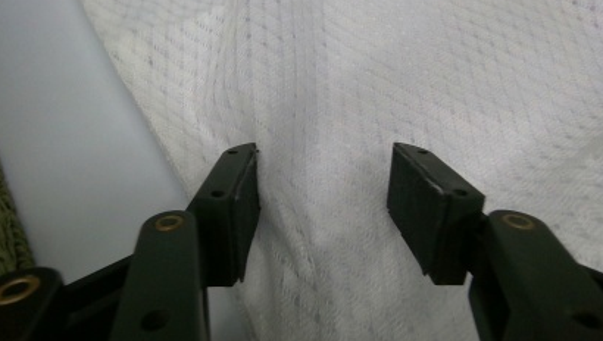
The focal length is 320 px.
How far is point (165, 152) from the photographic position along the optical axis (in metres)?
0.12

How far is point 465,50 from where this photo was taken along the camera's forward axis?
14.5 cm

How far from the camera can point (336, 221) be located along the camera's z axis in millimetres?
119

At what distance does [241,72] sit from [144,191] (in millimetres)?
60

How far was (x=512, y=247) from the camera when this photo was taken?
63mm

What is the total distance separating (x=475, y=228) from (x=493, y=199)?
6.4 centimetres

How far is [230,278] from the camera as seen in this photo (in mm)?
77

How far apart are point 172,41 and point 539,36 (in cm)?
16.4

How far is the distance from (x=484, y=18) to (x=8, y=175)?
0.682 feet

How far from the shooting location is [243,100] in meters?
0.13

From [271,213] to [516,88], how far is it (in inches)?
4.85

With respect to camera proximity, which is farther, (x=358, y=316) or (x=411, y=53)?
(x=411, y=53)

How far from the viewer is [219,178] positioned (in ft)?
0.27

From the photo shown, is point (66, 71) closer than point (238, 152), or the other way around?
point (238, 152)

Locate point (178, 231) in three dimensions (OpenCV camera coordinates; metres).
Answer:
(-0.026, 0.013, 0.068)

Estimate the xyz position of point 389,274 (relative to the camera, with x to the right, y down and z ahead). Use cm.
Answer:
(3.1, 3.7, 11.2)

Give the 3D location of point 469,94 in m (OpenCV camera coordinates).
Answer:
(0.075, -0.034, 0.142)

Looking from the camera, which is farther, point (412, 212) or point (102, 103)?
point (102, 103)

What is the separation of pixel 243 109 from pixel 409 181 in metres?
0.07

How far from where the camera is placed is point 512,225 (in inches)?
2.72

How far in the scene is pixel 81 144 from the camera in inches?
4.73
